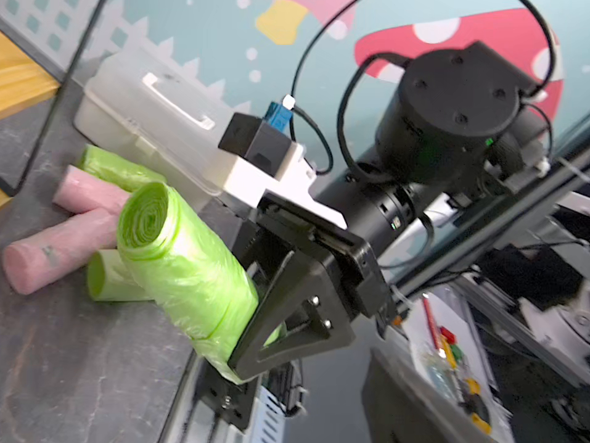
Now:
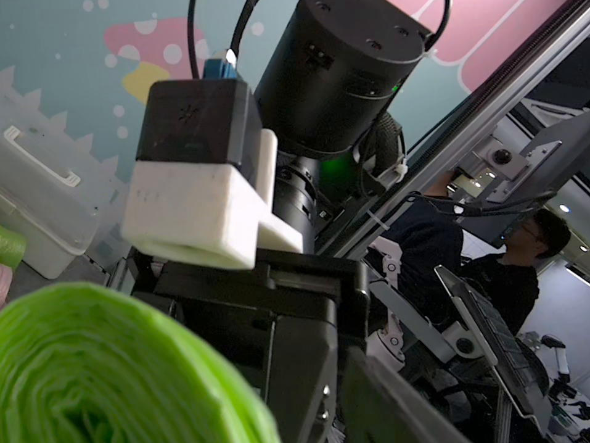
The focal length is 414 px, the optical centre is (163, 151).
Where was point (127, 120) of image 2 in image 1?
[260, 63]
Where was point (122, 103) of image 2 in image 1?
[256, 45]
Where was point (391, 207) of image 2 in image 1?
out of view
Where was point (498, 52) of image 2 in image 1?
out of view
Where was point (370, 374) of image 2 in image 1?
on the gripper
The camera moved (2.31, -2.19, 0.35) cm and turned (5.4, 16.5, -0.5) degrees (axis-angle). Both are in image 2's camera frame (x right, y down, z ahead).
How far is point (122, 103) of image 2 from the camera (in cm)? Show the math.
In image 1: (256, 45)
Lens distortion: small, but non-square pixels can throw off triangulation
Estimated depth ≈ 73.9 cm
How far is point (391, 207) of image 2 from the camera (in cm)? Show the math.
In image 1: out of view, so can't triangulate
Estimated depth ≈ 71.5 cm
